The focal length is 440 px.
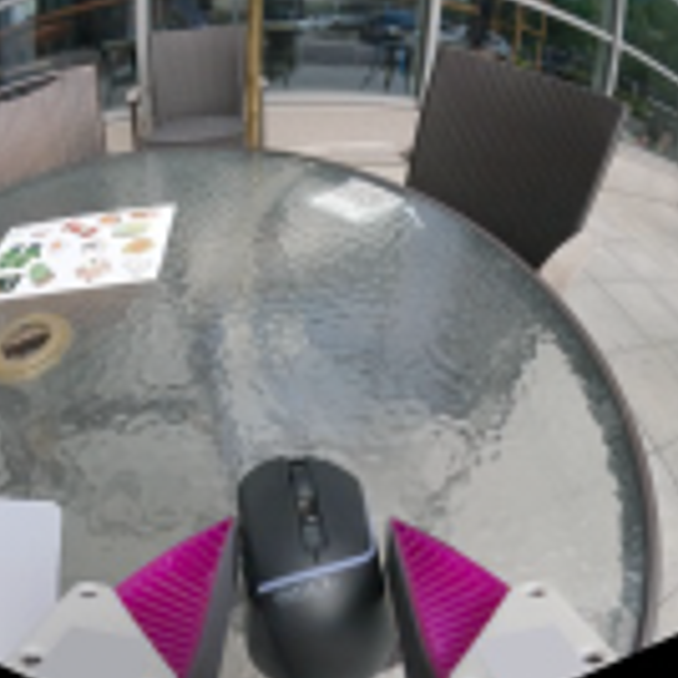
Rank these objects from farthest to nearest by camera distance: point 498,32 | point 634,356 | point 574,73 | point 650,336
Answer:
point 574,73, point 498,32, point 650,336, point 634,356

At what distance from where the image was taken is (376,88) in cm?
278.8

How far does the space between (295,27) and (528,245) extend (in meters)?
2.447

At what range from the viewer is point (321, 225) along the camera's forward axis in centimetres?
44.1

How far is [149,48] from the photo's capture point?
6.018 feet

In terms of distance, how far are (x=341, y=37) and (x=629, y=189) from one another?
297.6 centimetres

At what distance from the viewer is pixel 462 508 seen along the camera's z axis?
22.2cm

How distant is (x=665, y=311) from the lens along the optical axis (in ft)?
6.231

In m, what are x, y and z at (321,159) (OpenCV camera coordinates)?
(-0.022, -0.256, 0.594)

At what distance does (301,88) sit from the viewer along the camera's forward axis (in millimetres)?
2693

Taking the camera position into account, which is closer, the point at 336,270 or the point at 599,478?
the point at 599,478

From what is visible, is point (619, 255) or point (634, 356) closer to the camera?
point (634, 356)

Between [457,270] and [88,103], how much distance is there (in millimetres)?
1207

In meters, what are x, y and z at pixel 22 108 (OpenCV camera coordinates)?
(-0.896, -0.686, 0.896)

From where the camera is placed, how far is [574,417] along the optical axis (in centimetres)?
27.9

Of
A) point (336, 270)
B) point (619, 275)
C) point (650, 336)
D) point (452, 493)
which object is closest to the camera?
point (452, 493)

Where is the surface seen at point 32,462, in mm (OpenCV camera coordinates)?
(-179, 72, 207)

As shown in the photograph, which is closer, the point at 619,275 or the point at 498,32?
the point at 619,275

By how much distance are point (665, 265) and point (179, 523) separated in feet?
10.543

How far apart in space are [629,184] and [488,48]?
75.04 inches

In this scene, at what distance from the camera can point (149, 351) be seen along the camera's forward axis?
0.938ft

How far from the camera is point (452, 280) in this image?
388 millimetres

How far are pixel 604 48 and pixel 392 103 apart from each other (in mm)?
2112
